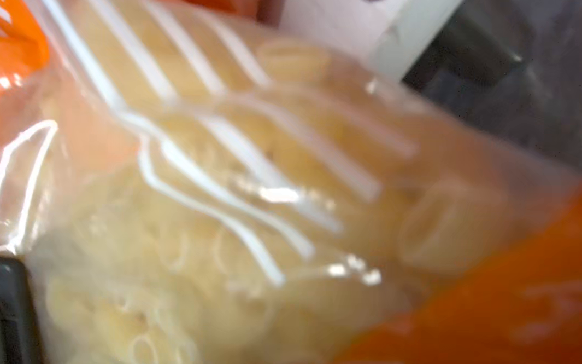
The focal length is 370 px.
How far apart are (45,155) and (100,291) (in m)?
0.038

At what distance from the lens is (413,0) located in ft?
0.349

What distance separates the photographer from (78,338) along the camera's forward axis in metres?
0.092

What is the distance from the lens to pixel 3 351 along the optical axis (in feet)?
0.305

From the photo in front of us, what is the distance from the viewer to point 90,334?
0.293ft

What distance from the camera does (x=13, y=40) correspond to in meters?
0.112

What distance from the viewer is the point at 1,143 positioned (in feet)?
0.346

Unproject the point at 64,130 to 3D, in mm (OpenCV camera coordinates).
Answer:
(-58, -12, 94)

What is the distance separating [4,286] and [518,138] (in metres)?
0.172

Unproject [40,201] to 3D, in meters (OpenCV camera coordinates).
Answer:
(-0.069, 0.005, 0.098)

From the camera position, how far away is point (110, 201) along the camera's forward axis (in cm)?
8.4

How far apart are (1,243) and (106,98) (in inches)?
2.64

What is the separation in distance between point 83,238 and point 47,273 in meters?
0.021

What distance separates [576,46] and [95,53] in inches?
5.72

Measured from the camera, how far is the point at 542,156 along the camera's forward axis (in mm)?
129

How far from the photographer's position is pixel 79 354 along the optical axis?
0.298ft

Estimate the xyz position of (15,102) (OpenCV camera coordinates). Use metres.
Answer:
(-0.081, -0.021, 0.107)
